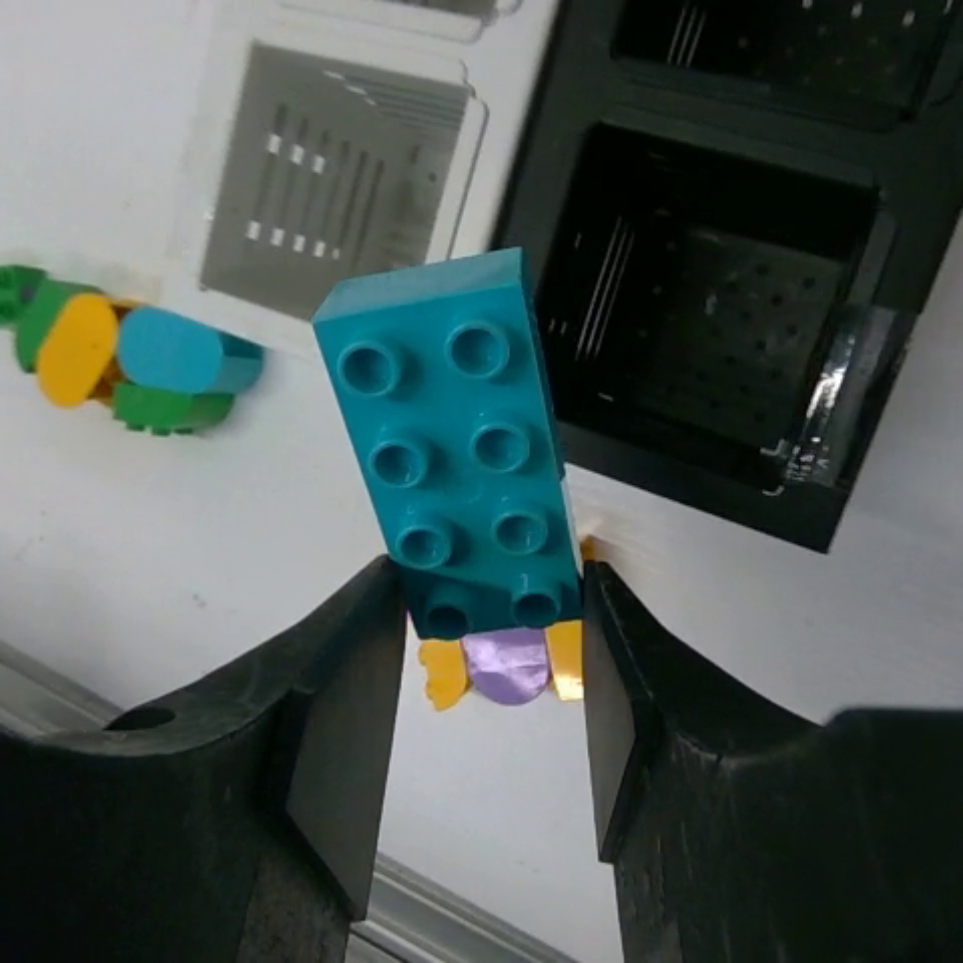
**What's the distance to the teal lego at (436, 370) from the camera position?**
0.120m

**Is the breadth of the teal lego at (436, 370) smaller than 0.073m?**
yep

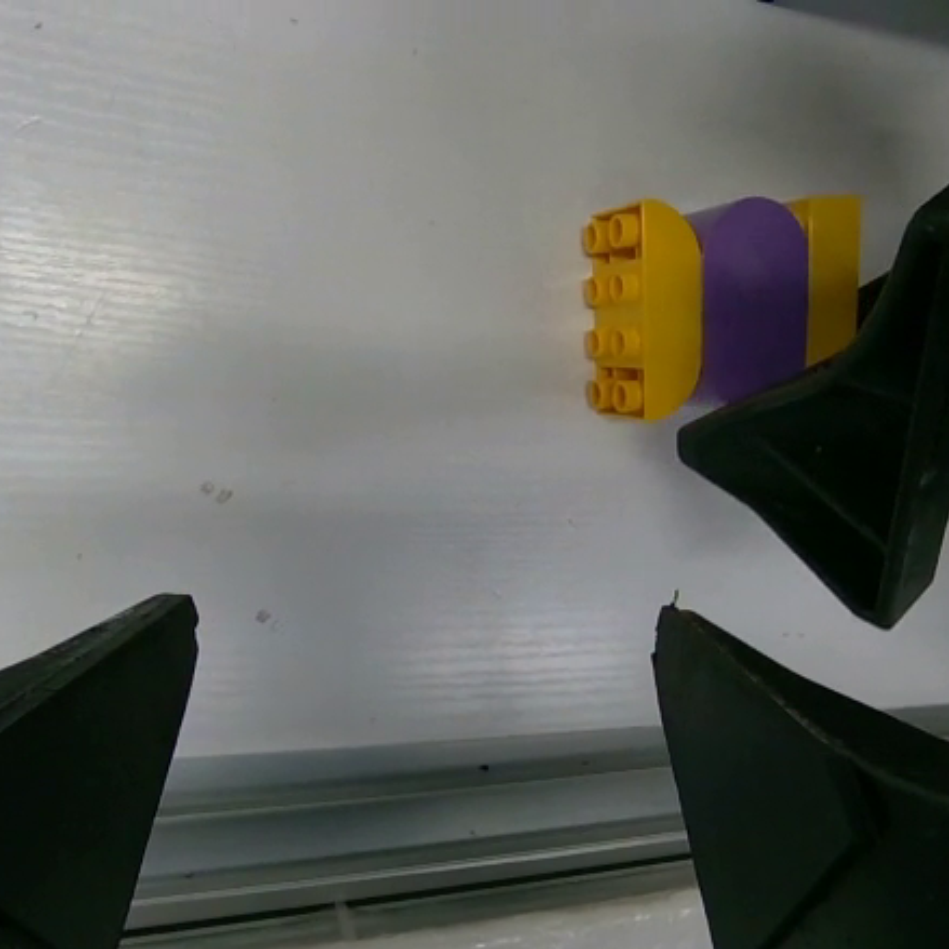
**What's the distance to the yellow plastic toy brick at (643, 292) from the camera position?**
0.243m

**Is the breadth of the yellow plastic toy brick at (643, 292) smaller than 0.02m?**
nope

